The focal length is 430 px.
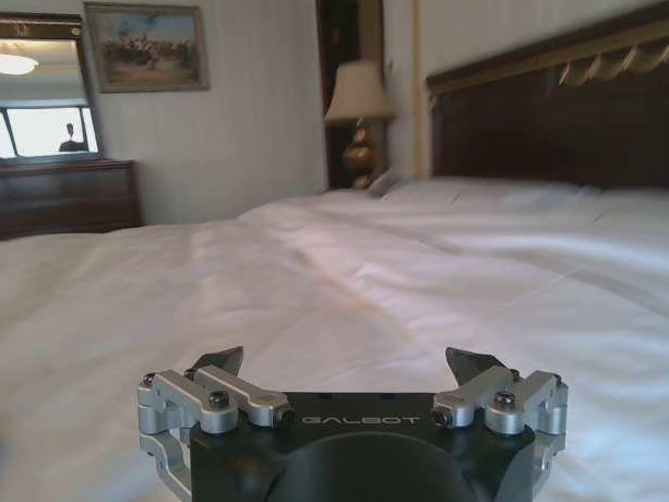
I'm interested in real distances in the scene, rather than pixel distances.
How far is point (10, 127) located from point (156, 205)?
1097 mm

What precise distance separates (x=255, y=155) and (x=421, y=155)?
68.51 inches

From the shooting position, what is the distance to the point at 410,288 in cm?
58.2

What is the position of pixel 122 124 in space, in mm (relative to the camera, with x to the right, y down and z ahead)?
(-1627, -969, 3244)

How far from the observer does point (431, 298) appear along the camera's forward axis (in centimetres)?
53.5

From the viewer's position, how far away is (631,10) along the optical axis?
4.036ft

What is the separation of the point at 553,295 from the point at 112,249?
1116 millimetres

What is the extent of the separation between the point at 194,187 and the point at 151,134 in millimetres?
517

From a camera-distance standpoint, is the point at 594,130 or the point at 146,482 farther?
the point at 594,130

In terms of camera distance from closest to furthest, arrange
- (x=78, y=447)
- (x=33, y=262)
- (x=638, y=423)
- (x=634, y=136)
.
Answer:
(x=638, y=423), (x=78, y=447), (x=33, y=262), (x=634, y=136)

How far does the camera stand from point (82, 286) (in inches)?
33.18

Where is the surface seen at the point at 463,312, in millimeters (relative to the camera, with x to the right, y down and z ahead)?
(144, 69, 480)

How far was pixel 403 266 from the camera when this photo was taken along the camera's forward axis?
646mm

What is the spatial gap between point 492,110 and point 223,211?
2467 mm

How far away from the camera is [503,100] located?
173.9cm

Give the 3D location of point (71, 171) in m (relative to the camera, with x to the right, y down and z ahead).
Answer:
(-1.727, -0.520, 2.756)

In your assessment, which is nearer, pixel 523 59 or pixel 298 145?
pixel 523 59

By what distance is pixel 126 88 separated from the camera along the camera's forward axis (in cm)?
320.1

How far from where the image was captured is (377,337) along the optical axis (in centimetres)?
55.2

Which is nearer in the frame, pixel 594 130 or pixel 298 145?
pixel 594 130

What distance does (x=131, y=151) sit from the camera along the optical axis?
3.301 metres

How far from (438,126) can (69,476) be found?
211.9 cm

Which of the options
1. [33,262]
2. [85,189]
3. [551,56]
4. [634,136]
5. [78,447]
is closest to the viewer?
[78,447]
